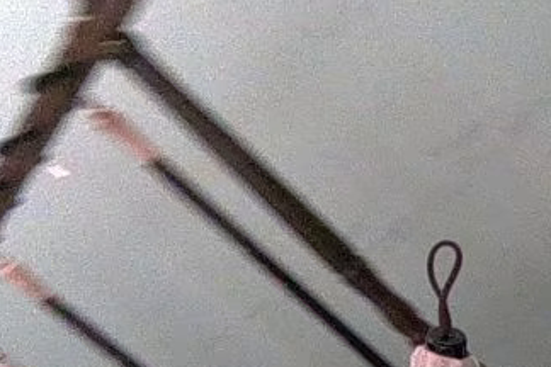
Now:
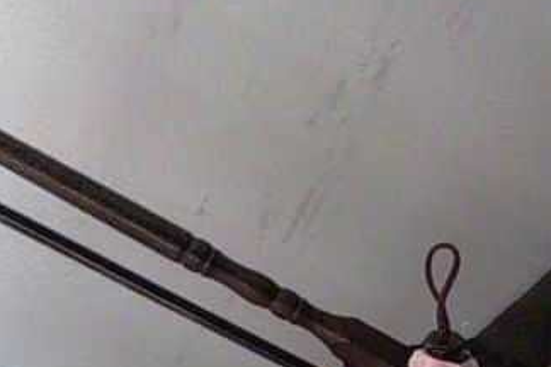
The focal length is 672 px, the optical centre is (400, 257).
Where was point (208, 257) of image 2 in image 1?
[367, 277]
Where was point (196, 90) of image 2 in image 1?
[331, 95]
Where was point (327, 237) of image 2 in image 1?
[408, 261]
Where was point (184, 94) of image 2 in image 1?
[318, 96]
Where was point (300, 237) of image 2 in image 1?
[381, 255]
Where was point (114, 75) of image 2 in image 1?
[254, 61]
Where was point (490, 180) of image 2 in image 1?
out of view
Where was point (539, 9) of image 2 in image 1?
out of view
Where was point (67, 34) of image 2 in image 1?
[221, 12]
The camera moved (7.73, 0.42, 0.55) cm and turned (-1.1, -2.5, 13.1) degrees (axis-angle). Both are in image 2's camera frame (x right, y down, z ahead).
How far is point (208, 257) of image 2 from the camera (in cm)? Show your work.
In image 1: (367, 277)
Lens distortion: small
Corrected for the turn = (367, 277) rotated by (1.1, 2.5, -13.1) degrees = (400, 268)
Disparity in x = 400 - 208 = 192 px
Pixels from centre = 400 - 400 = 0 px
Depth = (focal length * move right - pixels from centre * move ahead) / disparity = (672 * 7.73 - 0 * 0.55) / 192 = (5194.56 - 0) / 192 = 5194.56 / 192 = 27.1 cm
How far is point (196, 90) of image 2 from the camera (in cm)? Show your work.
In image 1: (331, 95)
Lens distortion: small
Corrected for the turn = (331, 95) rotated by (1.1, 2.5, -13.1) degrees = (324, 99)
Disparity in x = 324 - 196 = 128 px
Pixels from centre = 324 - 400 = -76 px
Depth = (focal length * move right - pixels from centre * move ahead) / disparity = (672 * 7.73 - (-76) * 0.55) / 128 = (5194.56 - (-41.8)) / 128 = 5236.36 / 128 = 40.9 cm
